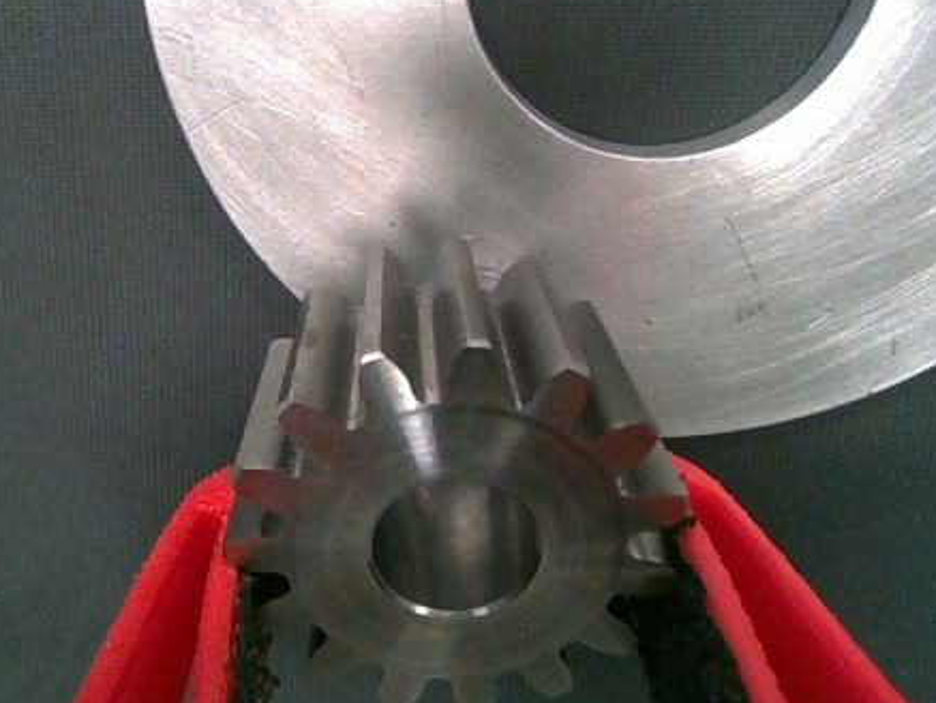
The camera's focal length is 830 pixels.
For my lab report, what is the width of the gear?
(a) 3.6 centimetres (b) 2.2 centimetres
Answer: (a) 3.6 centimetres
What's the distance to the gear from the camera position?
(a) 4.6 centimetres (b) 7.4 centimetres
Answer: (b) 7.4 centimetres
